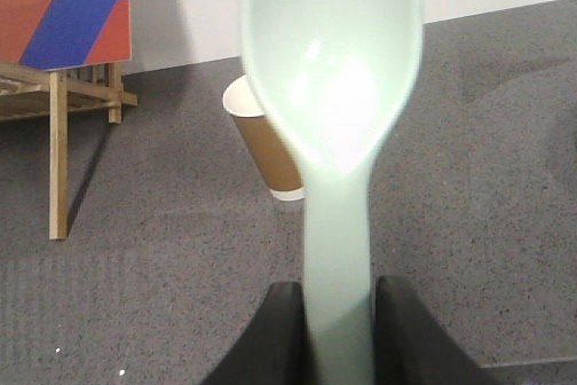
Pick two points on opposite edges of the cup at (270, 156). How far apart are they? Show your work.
True size ≈ 14.7 cm
Edges: (231, 83), (294, 200)
Size in the image = sqrt((294 - 231)^2 + (200 - 83)^2) = 133 px
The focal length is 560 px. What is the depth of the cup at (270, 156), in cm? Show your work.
Distance = focal length * true size / size in the image = 560 * 14.7 / 133 = 61.9 cm
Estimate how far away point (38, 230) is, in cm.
69.3
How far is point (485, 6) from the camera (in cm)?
88.9
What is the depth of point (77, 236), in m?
0.671
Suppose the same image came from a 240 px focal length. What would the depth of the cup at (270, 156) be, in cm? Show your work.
Distance = focal length * true size / size in the image = 240 * 14.7 / 133 = 26.5 cm
